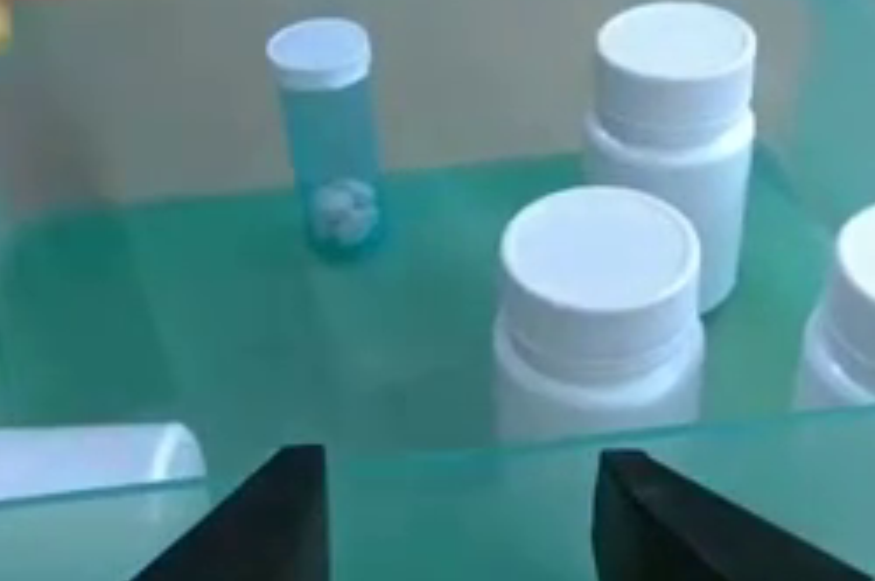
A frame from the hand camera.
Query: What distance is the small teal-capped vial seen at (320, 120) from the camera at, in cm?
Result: roughly 28.7 centimetres
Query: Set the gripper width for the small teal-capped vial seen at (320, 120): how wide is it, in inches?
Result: roughly 0.9 inches
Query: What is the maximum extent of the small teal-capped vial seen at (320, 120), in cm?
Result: roughly 6.5 centimetres
